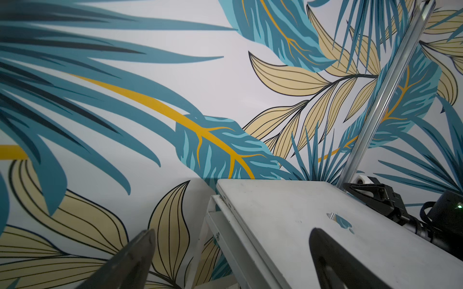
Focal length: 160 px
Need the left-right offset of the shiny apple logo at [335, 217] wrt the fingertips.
Right 16 cm.
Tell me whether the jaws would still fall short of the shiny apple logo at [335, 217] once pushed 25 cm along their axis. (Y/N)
N.
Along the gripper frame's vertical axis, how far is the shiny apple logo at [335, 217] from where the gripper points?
Down 11 cm.
